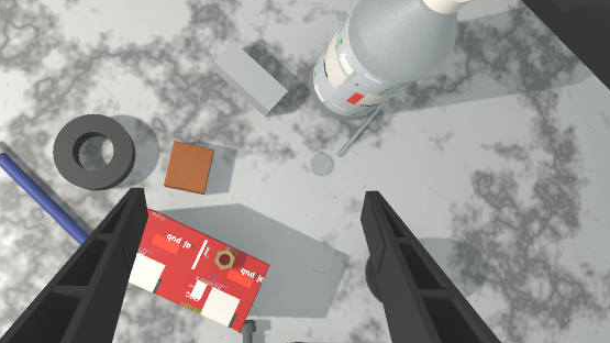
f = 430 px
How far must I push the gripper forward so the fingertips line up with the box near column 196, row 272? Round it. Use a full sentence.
The gripper's remaining advance to be level with the box near column 196, row 272 is 10 cm.
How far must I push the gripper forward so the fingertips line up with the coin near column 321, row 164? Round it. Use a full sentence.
The gripper's remaining advance to be level with the coin near column 321, row 164 is 22 cm.
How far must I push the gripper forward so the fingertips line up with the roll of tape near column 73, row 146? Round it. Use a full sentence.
The gripper's remaining advance to be level with the roll of tape near column 73, row 146 is 19 cm.
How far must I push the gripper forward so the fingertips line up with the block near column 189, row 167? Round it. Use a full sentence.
The gripper's remaining advance to be level with the block near column 189, row 167 is 19 cm.
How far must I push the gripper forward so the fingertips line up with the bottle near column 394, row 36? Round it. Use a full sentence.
The gripper's remaining advance to be level with the bottle near column 394, row 36 is 16 cm.
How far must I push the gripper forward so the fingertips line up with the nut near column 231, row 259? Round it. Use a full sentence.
The gripper's remaining advance to be level with the nut near column 231, row 259 is 11 cm.
